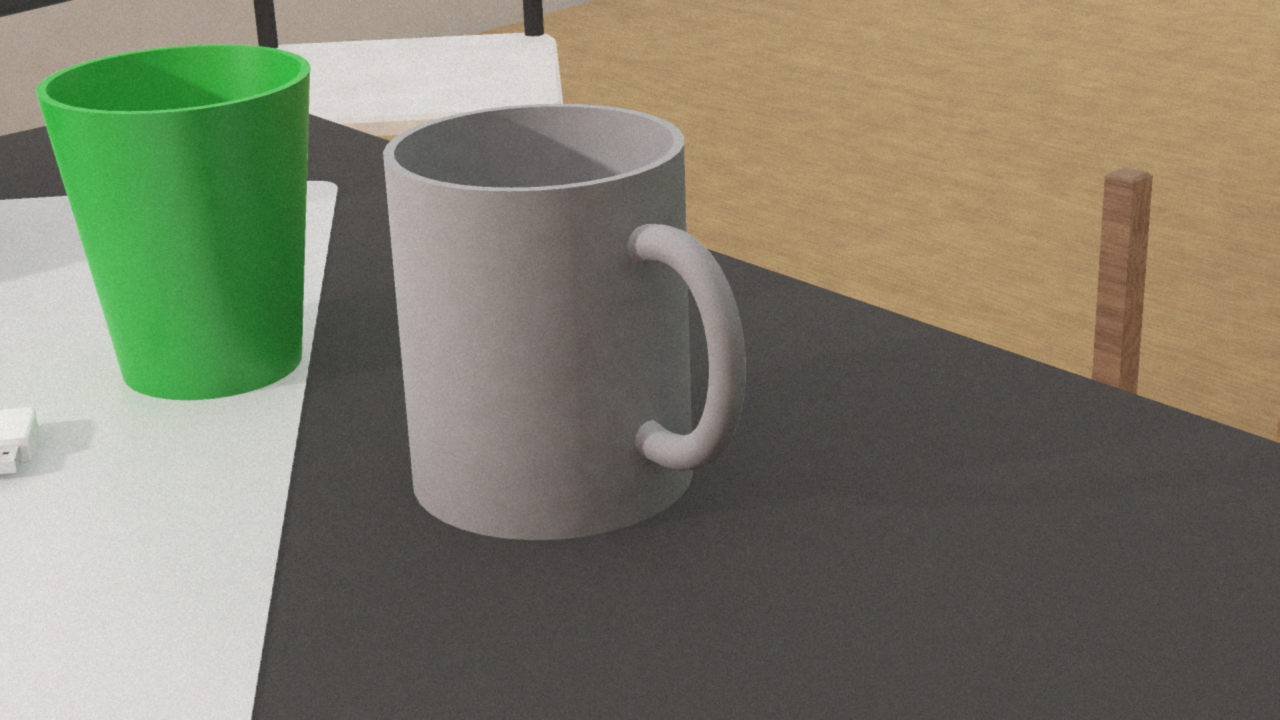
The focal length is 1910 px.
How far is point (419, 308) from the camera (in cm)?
53.5
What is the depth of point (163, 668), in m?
0.488
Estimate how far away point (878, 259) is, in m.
3.174
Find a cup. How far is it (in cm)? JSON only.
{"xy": [190, 209], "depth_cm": 60.9}
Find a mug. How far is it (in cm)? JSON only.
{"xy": [554, 319], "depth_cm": 52.0}
